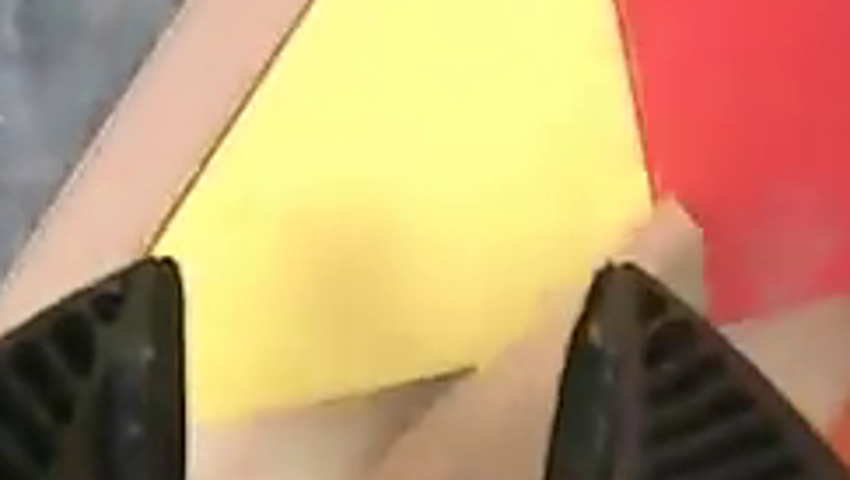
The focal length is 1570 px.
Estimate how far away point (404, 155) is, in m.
0.16
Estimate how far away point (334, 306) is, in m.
0.16
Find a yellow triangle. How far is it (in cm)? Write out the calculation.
Location: (431, 166)
Endpoints: (313, 5), (636, 215)
Apparent span = √((636 − 313)² + (215 − 5)²) = 385 px
True span ≈ 4.1 cm
Depth = focal length × true span ÷ apparent span = 1570 × 4.1 ÷ 385 = 16.7 cm
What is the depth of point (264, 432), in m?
0.17
